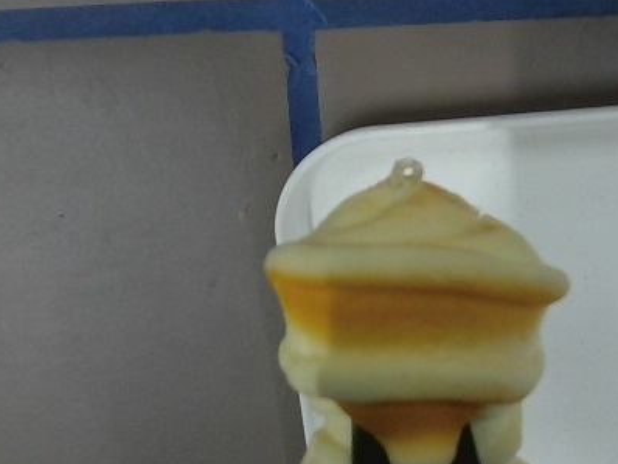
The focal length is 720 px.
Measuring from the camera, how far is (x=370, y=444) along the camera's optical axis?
138mm

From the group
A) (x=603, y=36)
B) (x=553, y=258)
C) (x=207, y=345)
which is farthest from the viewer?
(x=207, y=345)

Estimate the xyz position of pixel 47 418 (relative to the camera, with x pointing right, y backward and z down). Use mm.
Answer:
(-100, -287, 71)

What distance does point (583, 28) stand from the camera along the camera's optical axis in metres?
0.213

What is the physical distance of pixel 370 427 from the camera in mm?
127

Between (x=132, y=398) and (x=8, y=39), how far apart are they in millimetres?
136

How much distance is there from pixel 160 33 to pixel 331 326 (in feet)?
0.450

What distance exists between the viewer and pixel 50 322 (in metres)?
0.270

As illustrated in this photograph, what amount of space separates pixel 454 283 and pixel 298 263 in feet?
0.088

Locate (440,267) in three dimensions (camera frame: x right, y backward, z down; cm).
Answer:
(2.2, -12.2, 0.6)

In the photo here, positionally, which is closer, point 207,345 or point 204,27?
point 204,27

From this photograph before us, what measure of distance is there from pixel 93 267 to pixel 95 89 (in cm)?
6.4

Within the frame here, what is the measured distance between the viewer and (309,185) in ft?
0.772

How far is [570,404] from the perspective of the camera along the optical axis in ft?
0.862

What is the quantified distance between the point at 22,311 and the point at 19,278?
0.043 ft

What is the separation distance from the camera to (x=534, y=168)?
0.752 feet

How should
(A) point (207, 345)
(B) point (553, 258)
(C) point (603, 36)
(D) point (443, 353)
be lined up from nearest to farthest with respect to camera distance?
(D) point (443, 353), (C) point (603, 36), (B) point (553, 258), (A) point (207, 345)

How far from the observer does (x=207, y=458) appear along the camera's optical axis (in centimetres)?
28.9

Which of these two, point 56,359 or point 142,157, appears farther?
point 56,359

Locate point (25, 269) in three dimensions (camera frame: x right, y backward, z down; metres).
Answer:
(-0.100, -0.263, 0.013)

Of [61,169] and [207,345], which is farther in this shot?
[207,345]

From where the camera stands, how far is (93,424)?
28.7 centimetres

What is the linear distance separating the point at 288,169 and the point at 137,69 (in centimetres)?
5.7
